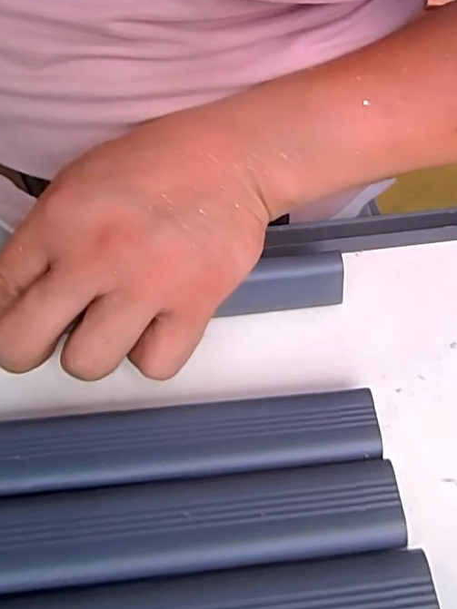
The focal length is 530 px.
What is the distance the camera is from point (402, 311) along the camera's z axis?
25.8cm

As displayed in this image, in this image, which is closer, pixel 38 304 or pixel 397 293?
pixel 38 304

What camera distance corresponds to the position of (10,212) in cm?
36.5

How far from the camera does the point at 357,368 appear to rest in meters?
0.24

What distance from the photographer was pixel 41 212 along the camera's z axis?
20.9 cm

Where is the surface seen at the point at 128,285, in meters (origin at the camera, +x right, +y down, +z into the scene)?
(-0.036, -0.009, 0.205)

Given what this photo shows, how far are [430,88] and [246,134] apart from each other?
0.09m

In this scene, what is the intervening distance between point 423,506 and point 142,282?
0.440ft

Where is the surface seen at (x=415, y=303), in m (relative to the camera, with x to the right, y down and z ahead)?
(0.094, -0.001, 0.260)

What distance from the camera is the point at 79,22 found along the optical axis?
0.21 m

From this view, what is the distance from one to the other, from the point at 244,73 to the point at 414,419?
0.17 meters

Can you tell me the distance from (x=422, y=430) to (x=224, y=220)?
11.9 cm

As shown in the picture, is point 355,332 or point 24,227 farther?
point 355,332

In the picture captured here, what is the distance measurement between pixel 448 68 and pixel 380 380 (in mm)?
145

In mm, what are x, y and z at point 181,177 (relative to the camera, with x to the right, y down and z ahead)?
(-19, -53, 217)

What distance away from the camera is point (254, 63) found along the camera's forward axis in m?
0.24

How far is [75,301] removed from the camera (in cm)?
20.6

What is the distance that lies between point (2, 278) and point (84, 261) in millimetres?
41

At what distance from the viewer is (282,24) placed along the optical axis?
23.2 centimetres

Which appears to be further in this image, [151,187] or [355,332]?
[355,332]

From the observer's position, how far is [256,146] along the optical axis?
23.1 cm
